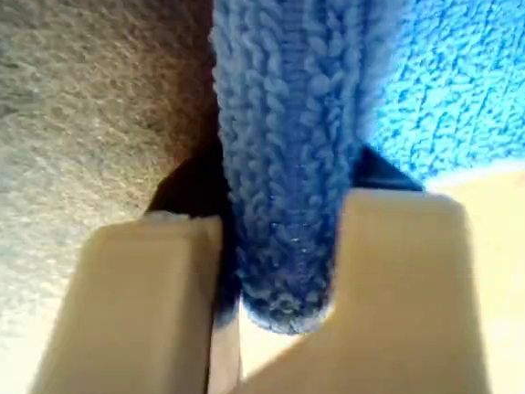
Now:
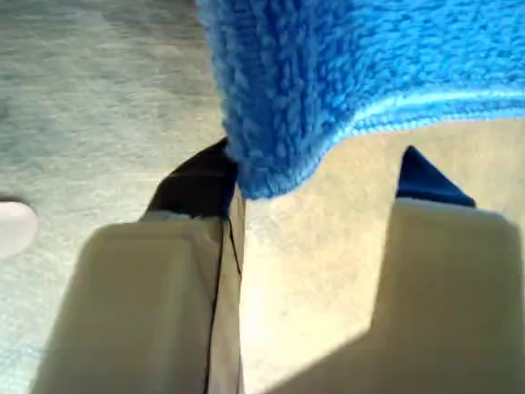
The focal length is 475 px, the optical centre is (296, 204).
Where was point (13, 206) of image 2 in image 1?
out of view
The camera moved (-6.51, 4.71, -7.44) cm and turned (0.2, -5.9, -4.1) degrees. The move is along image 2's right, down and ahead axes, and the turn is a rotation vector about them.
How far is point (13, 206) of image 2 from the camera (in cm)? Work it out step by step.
Match in image 1: out of view, so can't triangulate
Depth ~ 9.3 cm
